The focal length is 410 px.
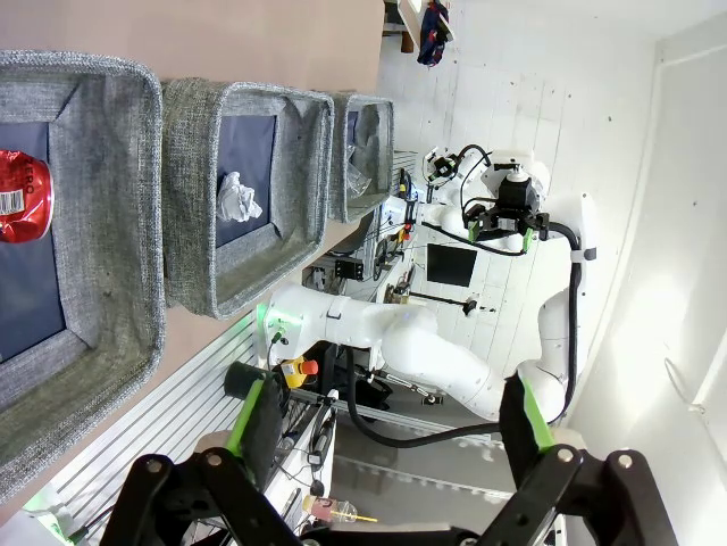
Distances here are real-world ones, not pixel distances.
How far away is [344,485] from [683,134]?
12.952ft

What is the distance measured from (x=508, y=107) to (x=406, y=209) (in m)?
1.673

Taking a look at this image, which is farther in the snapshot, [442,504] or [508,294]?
[508,294]

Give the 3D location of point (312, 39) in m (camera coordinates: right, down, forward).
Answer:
(-0.088, -0.383, 0.580)

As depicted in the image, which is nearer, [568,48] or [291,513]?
[291,513]

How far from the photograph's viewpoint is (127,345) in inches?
11.21

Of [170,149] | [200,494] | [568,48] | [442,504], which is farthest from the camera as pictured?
[442,504]

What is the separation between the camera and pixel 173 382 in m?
0.655

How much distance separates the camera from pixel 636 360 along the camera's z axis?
2.663m

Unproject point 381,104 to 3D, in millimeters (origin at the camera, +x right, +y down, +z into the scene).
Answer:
(28, -374, 830)

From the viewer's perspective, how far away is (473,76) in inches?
119.00

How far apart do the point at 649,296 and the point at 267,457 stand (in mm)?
3338

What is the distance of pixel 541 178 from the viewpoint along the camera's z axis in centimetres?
73.6

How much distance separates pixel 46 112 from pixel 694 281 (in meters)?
2.949

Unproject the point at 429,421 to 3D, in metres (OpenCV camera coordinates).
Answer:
(0.628, 1.441, 3.972)

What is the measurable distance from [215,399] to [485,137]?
3.058 meters

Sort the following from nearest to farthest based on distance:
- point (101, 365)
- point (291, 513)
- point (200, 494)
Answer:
point (200, 494), point (101, 365), point (291, 513)

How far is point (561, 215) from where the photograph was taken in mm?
700

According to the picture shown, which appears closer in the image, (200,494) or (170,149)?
(200,494)

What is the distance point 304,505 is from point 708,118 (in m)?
3.108

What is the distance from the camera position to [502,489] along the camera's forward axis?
3.155 m

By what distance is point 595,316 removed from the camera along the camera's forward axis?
3.423 metres

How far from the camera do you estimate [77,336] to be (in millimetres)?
272
